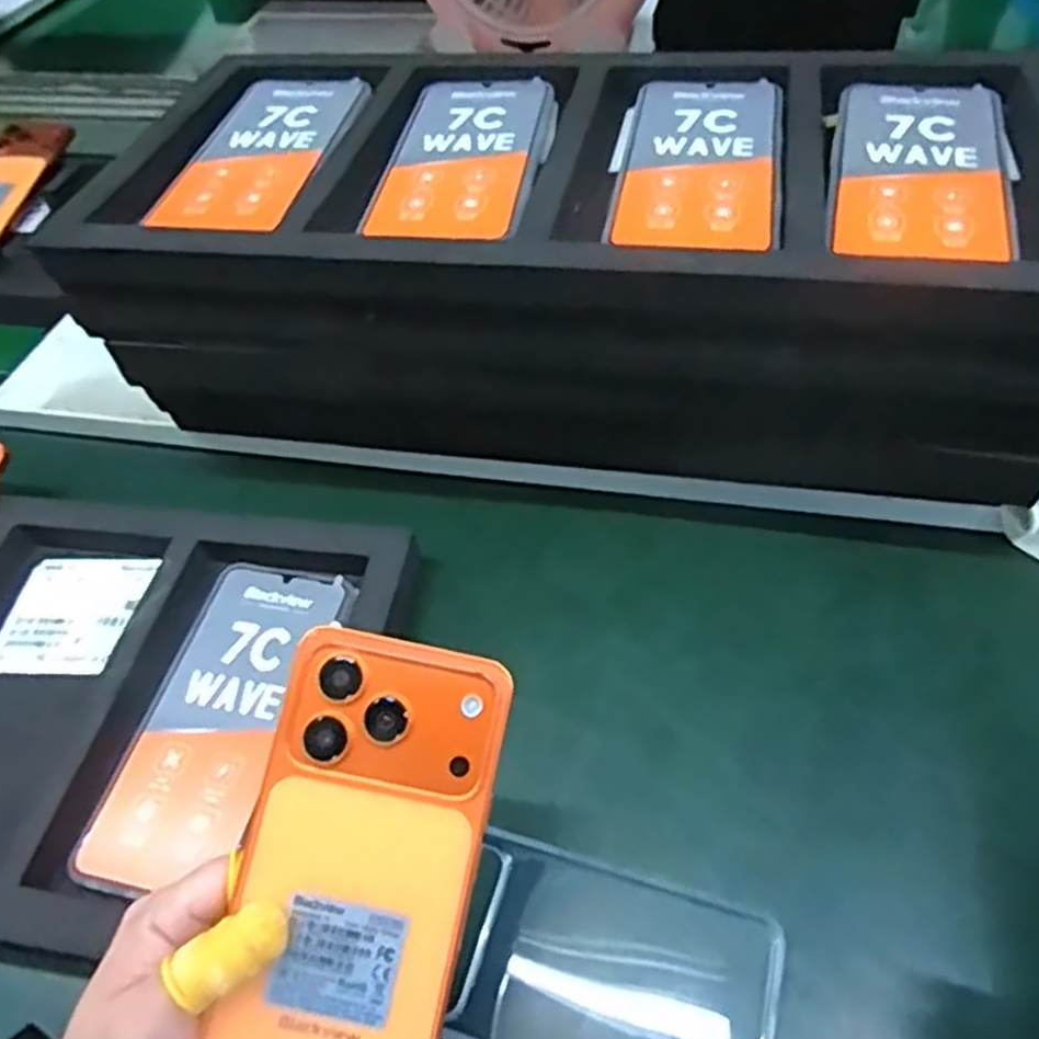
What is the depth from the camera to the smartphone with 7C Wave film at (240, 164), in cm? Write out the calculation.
Edge pixels: (142, 225), (367, 84)
Real size parallel to the image plane: about 14.7 cm
Apparent size = sqrt((367 - 142)^2 + (225 - 84)^2) = 266 px
Focal length: about 830 px
Depth = focal length * real size / apparent size = 830 * 14.7 / 266 = 45.9 cm
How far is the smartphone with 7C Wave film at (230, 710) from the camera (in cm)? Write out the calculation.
Edge pixels: (299, 574), (129, 896)
Real size parallel to the image plane: about 17.8 cm
Apparent size = sqrt((299 - 129)^2 + (896 - 574)^2) = 364 px
Depth = focal length * real size / apparent size = 830 * 17.8 / 364 = 40.6 cm
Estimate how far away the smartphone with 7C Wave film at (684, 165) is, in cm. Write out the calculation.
Edge pixels: (619, 174), (778, 174)
Real size parallel to the image plane: about 8.0 cm
Apparent size = 778 - 619 = 159 px
Depth = focal length * real size / apparent size = 830 * 8.0 / 159 = 41.8 cm
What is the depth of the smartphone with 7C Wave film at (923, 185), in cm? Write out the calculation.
Edge pixels: (831, 174), (1008, 174)
Real size parallel to the image plane: about 8.4 cm
Apparent size = 1008 - 831 = 177 px
Depth = focal length * real size / apparent size = 830 * 8.4 / 177 = 39.4 cm
